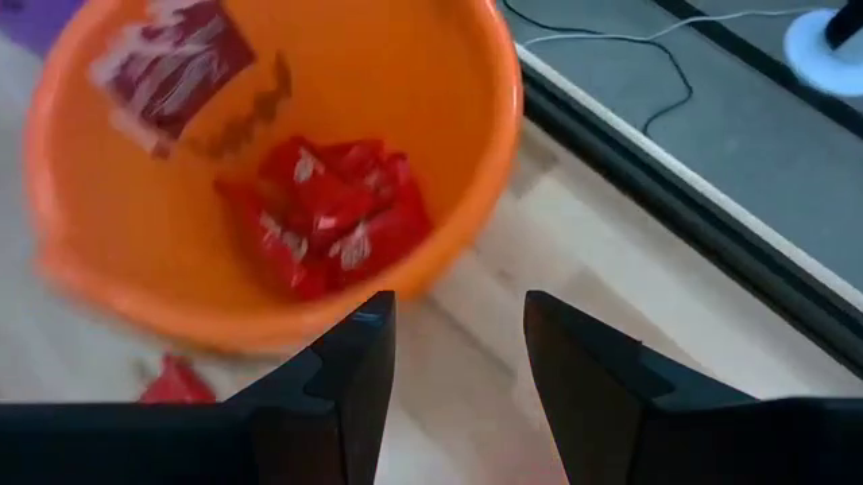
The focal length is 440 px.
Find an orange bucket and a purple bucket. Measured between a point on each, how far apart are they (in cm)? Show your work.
Orange bucket: at (391, 69), depth ≈ 21.7 cm
Purple bucket: at (28, 24), depth ≈ 24.5 cm
Offset in the image plane ≈ 21.0 cm
Depth offset = 24.5 - 21.7 = 2.8 cm
Total distance = √(offset in the image plane² + depth offset²) = √(21.0² + 2.8²) = 21.2 cm
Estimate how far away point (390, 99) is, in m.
0.23
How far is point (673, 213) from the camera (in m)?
0.26
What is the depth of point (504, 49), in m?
0.15
